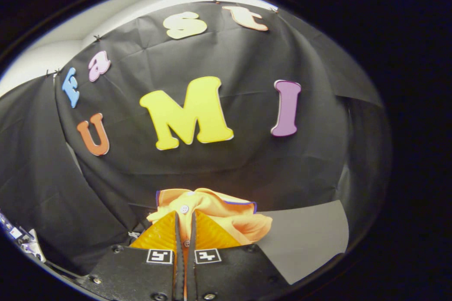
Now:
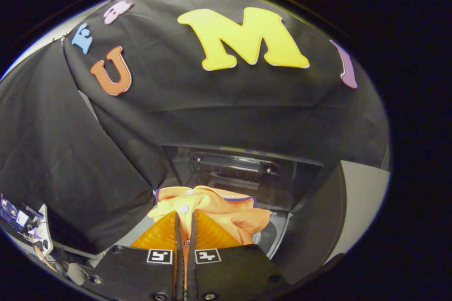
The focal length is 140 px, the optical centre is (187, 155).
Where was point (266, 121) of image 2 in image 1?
[206, 182]
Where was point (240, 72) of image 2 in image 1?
[182, 149]
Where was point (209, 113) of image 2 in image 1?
[163, 177]
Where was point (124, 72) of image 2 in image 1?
[103, 139]
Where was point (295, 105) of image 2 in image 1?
[227, 169]
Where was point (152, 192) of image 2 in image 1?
[127, 234]
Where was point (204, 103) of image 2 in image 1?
[160, 171]
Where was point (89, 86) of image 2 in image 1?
[75, 141]
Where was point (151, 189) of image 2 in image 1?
[126, 231]
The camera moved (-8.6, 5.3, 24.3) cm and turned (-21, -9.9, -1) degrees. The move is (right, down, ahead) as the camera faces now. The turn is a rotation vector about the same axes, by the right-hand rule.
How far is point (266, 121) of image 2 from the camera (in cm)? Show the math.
In image 1: (206, 182)
Lens distortion: too large to triangulate
Depth ≈ 47.0 cm
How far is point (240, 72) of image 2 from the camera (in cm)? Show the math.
In image 1: (182, 149)
Lens distortion: too large to triangulate
Depth ≈ 35.4 cm
